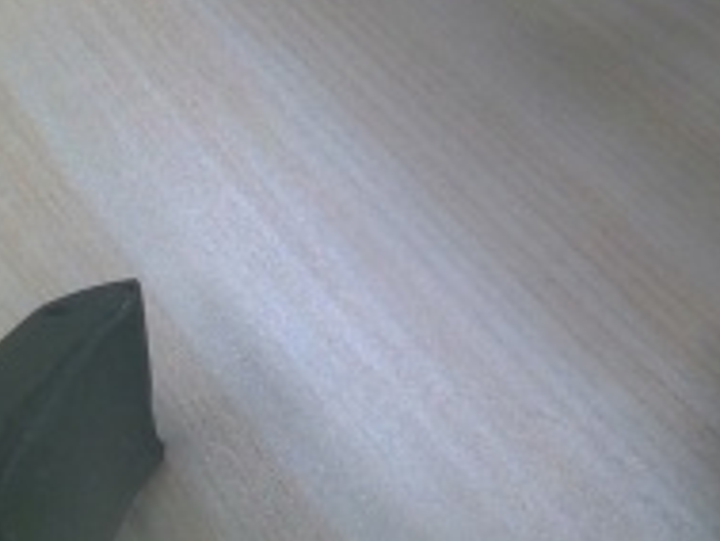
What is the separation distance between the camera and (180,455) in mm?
103

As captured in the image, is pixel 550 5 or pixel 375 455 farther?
pixel 550 5

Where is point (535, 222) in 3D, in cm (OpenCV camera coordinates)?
(2.5, -0.7, 11.7)

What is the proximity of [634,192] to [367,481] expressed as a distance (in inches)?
2.23

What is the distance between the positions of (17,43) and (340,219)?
2.56 inches

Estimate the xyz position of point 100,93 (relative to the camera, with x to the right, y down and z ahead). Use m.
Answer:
(-0.041, -0.028, 0.133)

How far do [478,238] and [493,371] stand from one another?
20 mm

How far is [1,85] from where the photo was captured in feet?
0.443

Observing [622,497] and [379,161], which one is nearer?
[622,497]

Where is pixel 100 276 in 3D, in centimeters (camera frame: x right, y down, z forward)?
(-3.6, 0.1, 11.7)

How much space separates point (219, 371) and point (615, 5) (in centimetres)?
8.8

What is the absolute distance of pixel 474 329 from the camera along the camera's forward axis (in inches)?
4.31

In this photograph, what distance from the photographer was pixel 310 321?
11.1 centimetres

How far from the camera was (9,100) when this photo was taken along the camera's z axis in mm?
133

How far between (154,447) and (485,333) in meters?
0.044

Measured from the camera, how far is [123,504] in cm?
8.7

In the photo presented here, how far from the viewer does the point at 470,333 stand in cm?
10.9

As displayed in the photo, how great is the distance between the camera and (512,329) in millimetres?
109

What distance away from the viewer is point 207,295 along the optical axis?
11.4 centimetres

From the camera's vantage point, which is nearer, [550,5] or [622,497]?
[622,497]

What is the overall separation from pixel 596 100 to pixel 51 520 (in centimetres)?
9.7
